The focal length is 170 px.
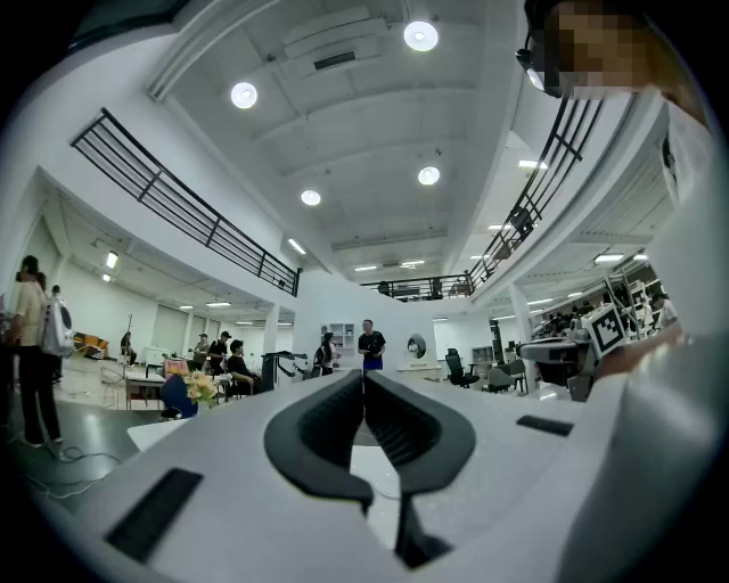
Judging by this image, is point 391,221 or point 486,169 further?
point 391,221

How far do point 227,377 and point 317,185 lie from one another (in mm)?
5767

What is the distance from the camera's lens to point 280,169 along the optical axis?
4385 mm

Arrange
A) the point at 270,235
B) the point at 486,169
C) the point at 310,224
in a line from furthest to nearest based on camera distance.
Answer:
the point at 310,224 > the point at 270,235 > the point at 486,169

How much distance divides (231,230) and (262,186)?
1.70m

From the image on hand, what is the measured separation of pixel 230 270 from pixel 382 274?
26.482ft

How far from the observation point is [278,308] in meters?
4.44

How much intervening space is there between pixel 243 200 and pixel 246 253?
143.3cm

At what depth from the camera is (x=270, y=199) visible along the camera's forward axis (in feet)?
14.17

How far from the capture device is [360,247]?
27.633 ft

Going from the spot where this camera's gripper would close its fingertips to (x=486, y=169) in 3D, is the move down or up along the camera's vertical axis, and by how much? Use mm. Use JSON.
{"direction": "up", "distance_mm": 3139}

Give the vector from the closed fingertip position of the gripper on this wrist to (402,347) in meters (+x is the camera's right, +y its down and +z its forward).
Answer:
(1.013, 1.475, 4.095)

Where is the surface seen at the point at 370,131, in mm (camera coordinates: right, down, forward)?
(208, -4126, 3560)

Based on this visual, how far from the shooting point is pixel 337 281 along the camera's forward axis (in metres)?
5.18

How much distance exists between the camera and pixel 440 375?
344.9cm

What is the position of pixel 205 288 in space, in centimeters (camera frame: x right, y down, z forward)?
(-373.9, 0.5, 323.7)

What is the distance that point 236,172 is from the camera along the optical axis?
311.4cm

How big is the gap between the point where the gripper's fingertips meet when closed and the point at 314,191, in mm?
4972

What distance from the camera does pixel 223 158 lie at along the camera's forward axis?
268.2 centimetres

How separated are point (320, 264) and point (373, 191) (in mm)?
3952

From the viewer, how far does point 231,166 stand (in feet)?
9.62

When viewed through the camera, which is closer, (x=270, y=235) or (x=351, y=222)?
(x=270, y=235)

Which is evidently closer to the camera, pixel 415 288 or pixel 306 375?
pixel 306 375

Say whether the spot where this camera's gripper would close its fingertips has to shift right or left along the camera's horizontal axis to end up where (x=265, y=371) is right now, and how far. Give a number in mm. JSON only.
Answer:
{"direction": "left", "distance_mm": 2124}

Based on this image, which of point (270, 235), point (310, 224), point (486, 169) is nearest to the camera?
point (486, 169)

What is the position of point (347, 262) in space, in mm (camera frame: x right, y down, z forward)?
(-858, -1505, 9772)

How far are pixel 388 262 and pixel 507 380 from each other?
27.526 ft
